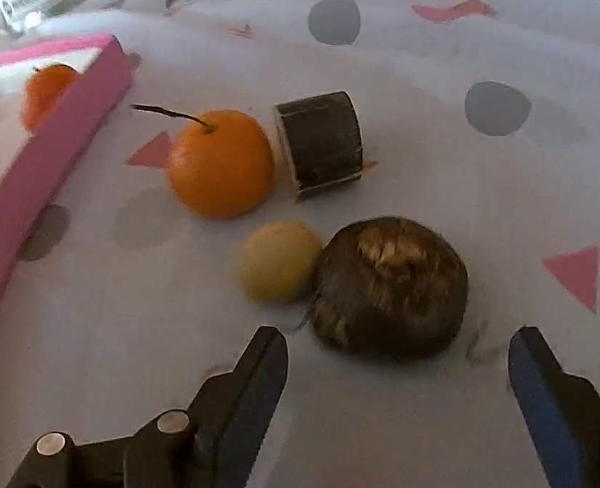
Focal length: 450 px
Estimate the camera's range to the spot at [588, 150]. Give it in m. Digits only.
0.159
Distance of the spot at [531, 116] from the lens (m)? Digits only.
0.172
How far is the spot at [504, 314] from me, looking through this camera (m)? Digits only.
0.132
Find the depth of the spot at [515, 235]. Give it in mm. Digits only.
146
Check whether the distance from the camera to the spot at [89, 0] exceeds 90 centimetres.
no
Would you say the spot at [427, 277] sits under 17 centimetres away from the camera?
yes
